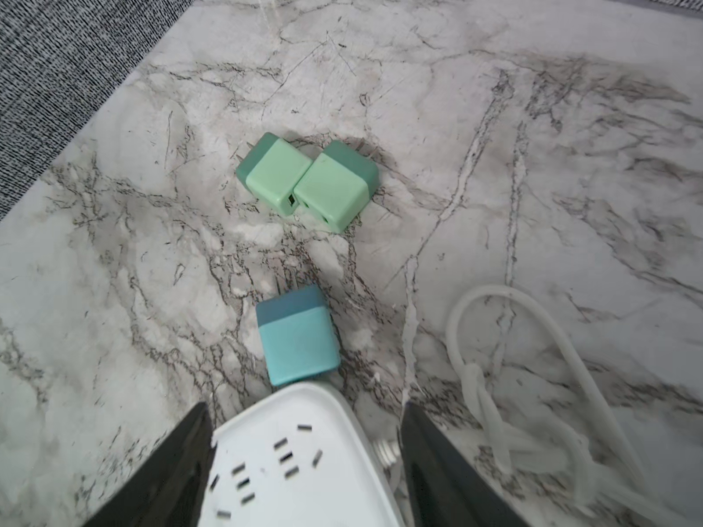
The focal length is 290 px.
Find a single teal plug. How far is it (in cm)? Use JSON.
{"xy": [296, 337], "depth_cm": 16.8}
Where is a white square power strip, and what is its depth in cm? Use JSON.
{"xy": [287, 456], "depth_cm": 14.5}
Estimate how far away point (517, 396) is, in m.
0.158
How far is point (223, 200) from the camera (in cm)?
24.5
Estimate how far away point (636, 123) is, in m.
0.188
